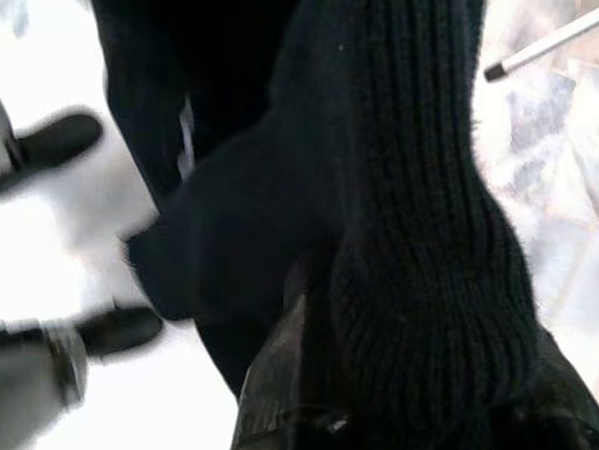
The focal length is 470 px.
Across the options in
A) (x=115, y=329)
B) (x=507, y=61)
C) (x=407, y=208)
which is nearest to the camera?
(x=407, y=208)

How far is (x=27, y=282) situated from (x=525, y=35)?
0.909 meters

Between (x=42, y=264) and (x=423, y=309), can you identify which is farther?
(x=42, y=264)

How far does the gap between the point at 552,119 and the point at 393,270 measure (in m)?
0.895

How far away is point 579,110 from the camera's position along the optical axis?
823 mm

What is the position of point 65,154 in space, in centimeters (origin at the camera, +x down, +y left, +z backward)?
(-9.9, 32.7, -65.9)

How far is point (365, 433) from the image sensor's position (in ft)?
0.190

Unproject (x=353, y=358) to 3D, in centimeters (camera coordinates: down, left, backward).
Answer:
(1.7, -0.7, -6.0)

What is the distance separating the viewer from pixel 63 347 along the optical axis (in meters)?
0.392

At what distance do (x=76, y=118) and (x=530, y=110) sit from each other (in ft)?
2.430

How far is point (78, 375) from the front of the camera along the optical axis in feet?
1.314

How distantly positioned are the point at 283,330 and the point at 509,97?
0.856m

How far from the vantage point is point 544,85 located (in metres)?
0.817

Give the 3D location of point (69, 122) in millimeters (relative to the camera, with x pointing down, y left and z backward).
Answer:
(-145, 322, -660)

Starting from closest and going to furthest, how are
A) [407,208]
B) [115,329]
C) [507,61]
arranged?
1. [407,208]
2. [115,329]
3. [507,61]

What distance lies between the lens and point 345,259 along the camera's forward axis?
0.063 m

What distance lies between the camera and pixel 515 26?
2.687ft

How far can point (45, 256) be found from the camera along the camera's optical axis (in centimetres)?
66.3

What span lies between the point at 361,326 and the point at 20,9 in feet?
2.774

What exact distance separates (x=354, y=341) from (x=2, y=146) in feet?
2.074

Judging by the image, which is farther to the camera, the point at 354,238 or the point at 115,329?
the point at 115,329

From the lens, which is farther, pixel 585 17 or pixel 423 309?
pixel 585 17

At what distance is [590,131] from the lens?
822 millimetres
